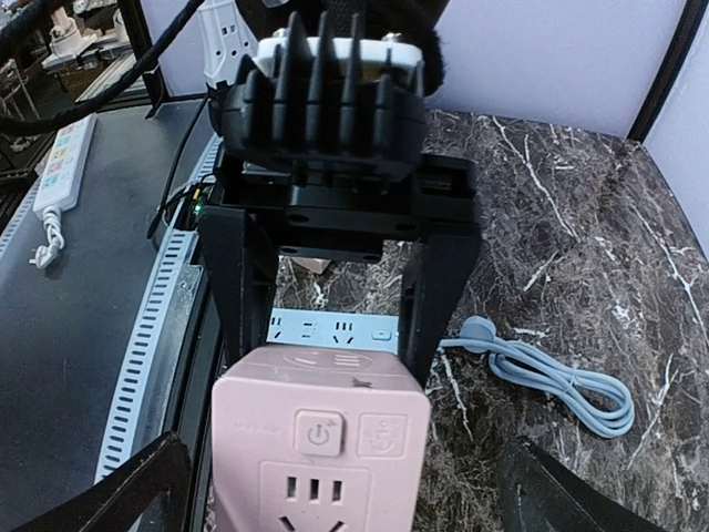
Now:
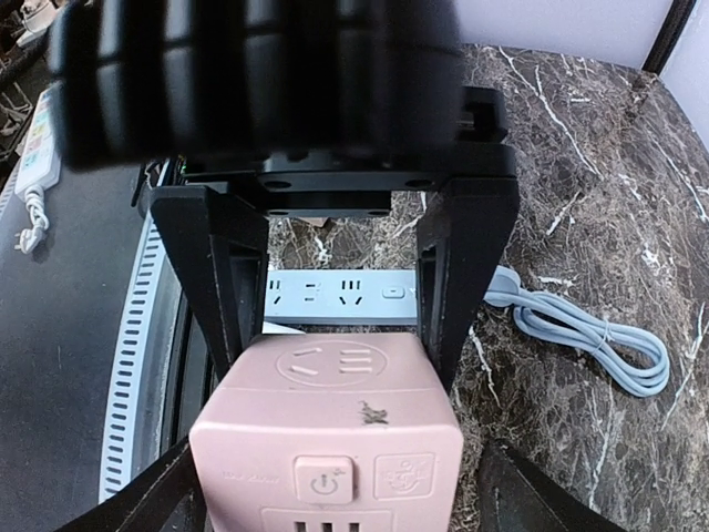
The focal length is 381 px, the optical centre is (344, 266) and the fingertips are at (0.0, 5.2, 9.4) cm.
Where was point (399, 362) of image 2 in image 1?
[381, 363]
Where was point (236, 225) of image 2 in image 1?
[259, 249]
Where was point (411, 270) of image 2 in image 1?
[398, 317]
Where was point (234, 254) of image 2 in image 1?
[253, 275]
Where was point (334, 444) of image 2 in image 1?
[329, 400]
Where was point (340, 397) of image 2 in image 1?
[334, 374]
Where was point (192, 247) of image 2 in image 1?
[226, 257]
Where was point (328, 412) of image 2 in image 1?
[327, 380]
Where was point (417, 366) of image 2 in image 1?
[395, 366]
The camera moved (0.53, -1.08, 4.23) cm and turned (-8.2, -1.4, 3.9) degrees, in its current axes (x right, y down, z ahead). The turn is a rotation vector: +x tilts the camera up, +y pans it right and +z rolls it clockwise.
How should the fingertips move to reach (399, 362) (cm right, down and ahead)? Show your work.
Match in image 1: (381, 363)
Lens distortion: small
Corrected for the turn = (381, 363) rotated by (8.2, 1.4, -3.9) degrees = (394, 304)
Shift in y = 304 - 362 = -58 px
Pixels from centre = 304 - 266 = 38 px
Depth = (focal length · move down - pixels from centre · move ahead) / shift = (381 · (-1.08) - 38 · 4.23) / (-58) = (-411.48 - 160.74) / (-58) = -572.22 / (-58) = 9.9 cm
Right of the camera = (x - centre x) · depth / focal length = (399 - 344) · 9.9 / 381 = 1.4 cm
Down from the camera = (y - centre y) · depth / focal length = (362 - 266) · 9.9 / 381 = 2.5 cm
From the fingertips = (right, down, depth) - fingertips = (1.4, 2.5, 9.9) - (0.0, 5.2, 9.4) = (1.4, -2.7, 0.5) cm
If I closed now, would that point be between the fingertips? no
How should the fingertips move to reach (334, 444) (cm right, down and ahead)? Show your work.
Match in image 1: (329, 400)
Lens distortion: large, but it mostly cancels out here
Corrected for the turn = (329, 400) rotated by (8.2, 1.4, -3.9) degrees = (346, 342)
Shift in y = 342 - 444 = -102 px
Pixels from centre = 342 - 266 = 76 px
Depth = (focal length · move down - pixels from centre · move ahead) / shift = (381 · (-1.08) - 76 · 4.23) / (-102) = (-411.48 - 321.48) / (-102) = -732.96 / (-102) = 7.2 cm
Right of the camera ≈ -0.2 cm
Down from the camera ≈ 3.6 cm
From the fingertips = (right, down, depth) - fingertips = (-0.2, 3.6, 7.2) - (0.0, 5.2, 9.4) = (-0.2, -1.6, -2.2) cm
If I closed now, would that point be between the fingertips? no
